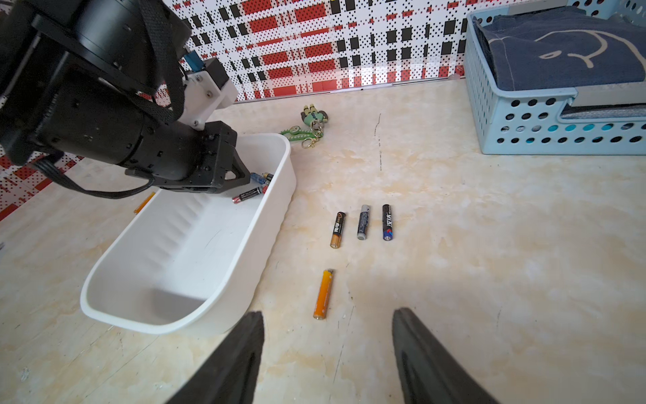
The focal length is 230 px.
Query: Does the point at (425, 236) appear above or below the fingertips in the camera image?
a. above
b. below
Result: a
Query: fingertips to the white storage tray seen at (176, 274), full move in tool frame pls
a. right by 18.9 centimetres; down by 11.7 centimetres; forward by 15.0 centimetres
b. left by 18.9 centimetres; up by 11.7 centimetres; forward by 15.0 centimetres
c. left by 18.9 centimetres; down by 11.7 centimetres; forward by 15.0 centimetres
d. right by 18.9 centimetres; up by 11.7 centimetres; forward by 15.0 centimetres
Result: c
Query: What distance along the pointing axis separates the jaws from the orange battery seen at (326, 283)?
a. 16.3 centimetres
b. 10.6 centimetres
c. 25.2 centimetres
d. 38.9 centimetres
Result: b
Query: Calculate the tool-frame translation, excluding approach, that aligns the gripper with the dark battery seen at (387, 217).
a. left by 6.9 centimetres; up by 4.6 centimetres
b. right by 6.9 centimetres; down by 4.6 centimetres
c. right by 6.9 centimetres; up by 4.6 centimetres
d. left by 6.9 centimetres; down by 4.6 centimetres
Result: b
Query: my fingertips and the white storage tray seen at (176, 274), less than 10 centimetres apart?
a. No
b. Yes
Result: a
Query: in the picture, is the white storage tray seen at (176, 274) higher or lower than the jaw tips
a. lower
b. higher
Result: b
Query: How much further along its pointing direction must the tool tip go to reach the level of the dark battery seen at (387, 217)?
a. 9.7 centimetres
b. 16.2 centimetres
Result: b
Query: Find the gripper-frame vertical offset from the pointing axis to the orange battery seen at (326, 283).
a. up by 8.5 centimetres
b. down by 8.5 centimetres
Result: b
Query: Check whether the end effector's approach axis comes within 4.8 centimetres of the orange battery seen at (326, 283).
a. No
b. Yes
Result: a
